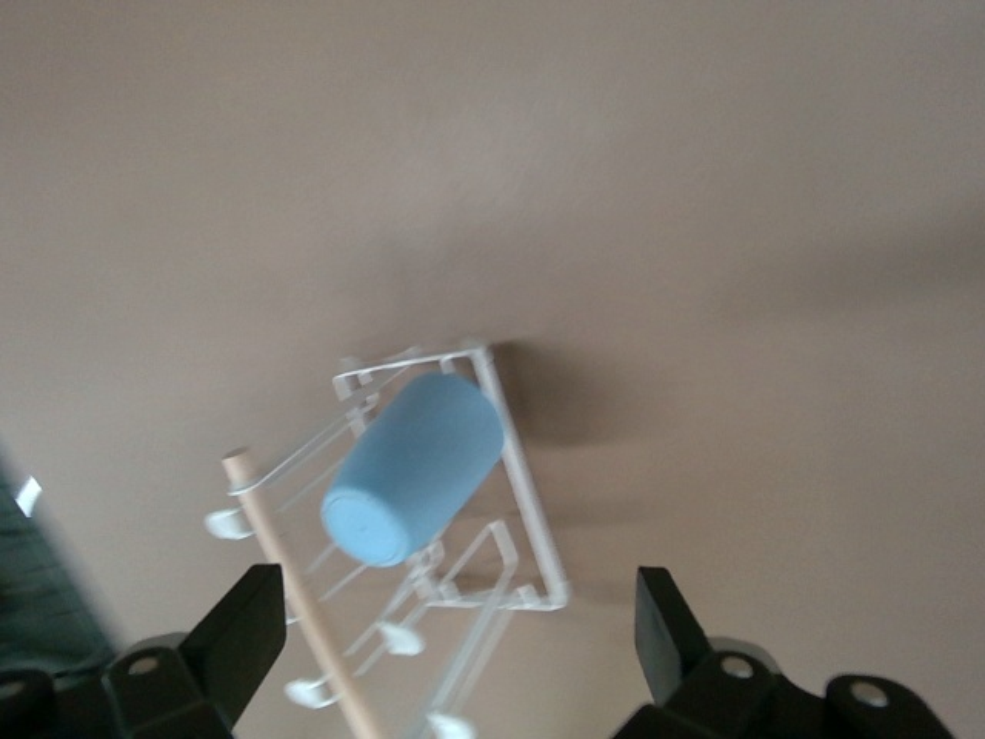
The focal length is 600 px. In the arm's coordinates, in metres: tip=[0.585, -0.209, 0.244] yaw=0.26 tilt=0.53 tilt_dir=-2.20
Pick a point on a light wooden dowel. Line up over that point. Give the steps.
Light wooden dowel: at (300, 593)
Where the gripper would land: (645, 327)
Offset right in the picture ≈ -0.144 m
Offset up in the picture ≈ -0.118 m
Picture right, in the arm's axes = (cos(yaw), sin(yaw)) = (cos(0.26), sin(0.26)) = (0.966, 0.257)
Picture up, in the arm's axes = (-sin(yaw), cos(yaw)) = (-0.257, 0.966)
Move = offset right × picture right + offset up × picture up = -0.144 × (0.966, 0.257) + (-0.118) × (-0.257, 0.966) = (-0.109, -0.151) m
New position = tip + move = (0.585, -0.209) + (-0.109, -0.151) = (0.476, -0.360) m
Distance to move = √((-0.109)² + (-0.151)²) = 0.186 m
Already lined up (within 0.02 m)? 0.186 ≥ 0.02, so no
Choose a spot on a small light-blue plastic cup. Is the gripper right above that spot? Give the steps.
Small light-blue plastic cup: at (413, 470)
Where the gripper would land: (645, 327)
Offset right in the picture ≈ -0.089 m
Offset up in the picture ≈ -0.047 m
Picture right, in the arm's axes = (cos(yaw), sin(yaw)) = (cos(0.26), sin(0.26)) = (0.966, 0.257)
Picture up, in the arm's axes = (-sin(yaw), cos(yaw)) = (-0.257, 0.966)
Move = offset right × picture right + offset up × picture up = -0.089 × (0.966, 0.257) + (-0.047) × (-0.257, 0.966) = (-0.074, -0.068) m
New position = tip + move = (0.585, -0.209) + (-0.074, -0.068) = (0.511, -0.277) m
Distance to move = √((-0.074)² + (-0.068)²) = 0.100 m
Lined up (within 0.02 m)? 0.100 ≥ 0.02, so no
